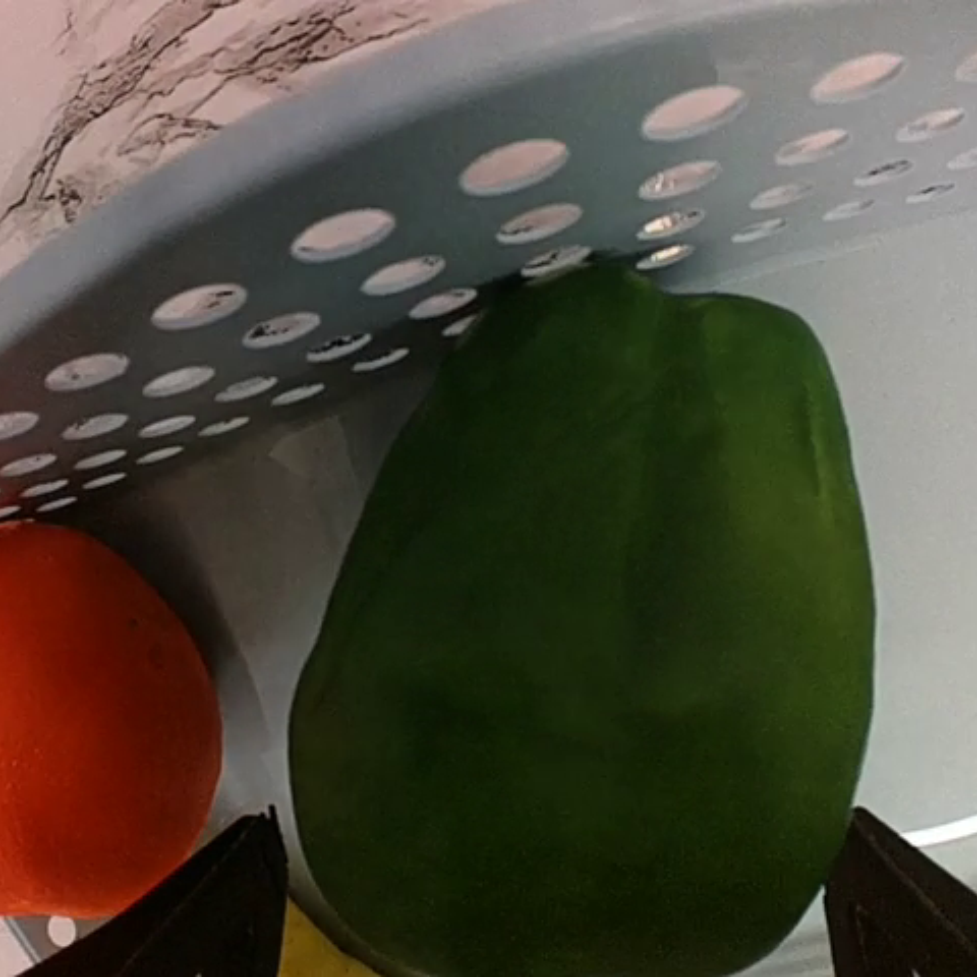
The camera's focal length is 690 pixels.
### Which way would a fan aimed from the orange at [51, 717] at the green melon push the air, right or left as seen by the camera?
right

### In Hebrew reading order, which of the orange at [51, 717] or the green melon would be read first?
the green melon

